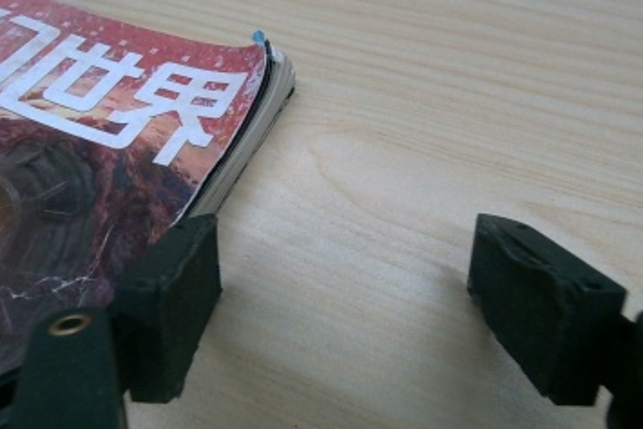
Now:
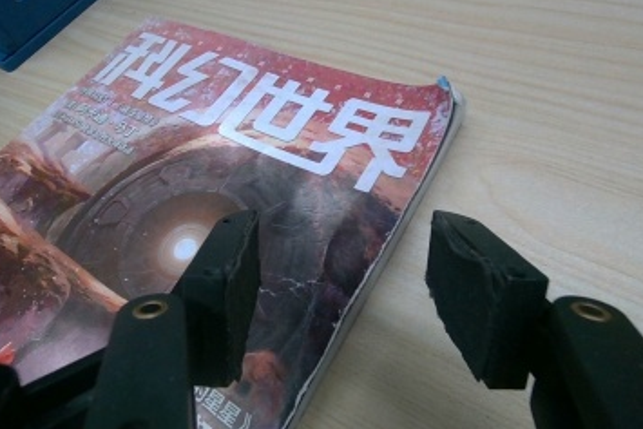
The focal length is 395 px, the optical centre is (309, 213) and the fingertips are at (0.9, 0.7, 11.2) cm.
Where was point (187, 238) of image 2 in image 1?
out of view
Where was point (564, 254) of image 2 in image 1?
[391, 226]
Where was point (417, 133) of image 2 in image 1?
[231, 96]
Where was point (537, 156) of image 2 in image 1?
[370, 123]
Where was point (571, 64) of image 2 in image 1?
[409, 32]
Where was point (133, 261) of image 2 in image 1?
out of view
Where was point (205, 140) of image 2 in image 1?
out of view
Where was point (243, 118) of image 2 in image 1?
[32, 86]
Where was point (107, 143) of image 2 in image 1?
out of view
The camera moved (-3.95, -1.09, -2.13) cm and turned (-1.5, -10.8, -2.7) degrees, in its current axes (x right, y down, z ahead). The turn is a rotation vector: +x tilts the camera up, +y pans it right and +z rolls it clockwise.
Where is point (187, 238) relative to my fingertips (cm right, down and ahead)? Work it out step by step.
In image 1: out of view, so can't triangulate
Depth ≈ 14.8 cm
Right of the camera = (x - centre x) * depth / focal length = (187 - 309) * 14.8 / 395 = -4.6 cm
Down from the camera = (y - centre y) * depth / focal length = (238 - 213) * 14.8 / 395 = 0.9 cm
Offset = (right, down, depth) - fingertips = (-4.6, 0.9, 14.8) - (0.9, 0.7, 11.2) = (-5.5, 0.2, 3.6) cm
Between the fingers? no
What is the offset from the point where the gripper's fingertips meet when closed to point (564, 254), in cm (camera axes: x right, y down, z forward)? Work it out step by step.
In image 1: (391, 226)
Lens distortion: small
Corrected for the turn = (391, 226) rotated by (1.5, 10.8, 2.7) degrees = (472, 222)
Shift in x = 472 - 564 = -92 px
Pixels from centre = 472 - 309 = 163 px
Depth = (focal length * move right - pixels from centre * move ahead) / shift = (395 * (-3.95) - 163 * (-2.13)) / (-92) = (-1560.25 - (-347.19)) / (-92) = -1213.06 / (-92) = 13.2 cm
Right of the camera = (x - centre x) * depth / focal length = (564 - 309) * 13.2 / 395 = 8.5 cm
Down from the camera = (y - centre y) * depth / focal length = (254 - 213) * 13.2 / 395 = 1.4 cm
Offset = (right, down, depth) - fingertips = (8.5, 1.4, 13.2) - (0.9, 0.7, 11.2) = (7.6, 0.7, 2.0) cm
Between the fingers? no
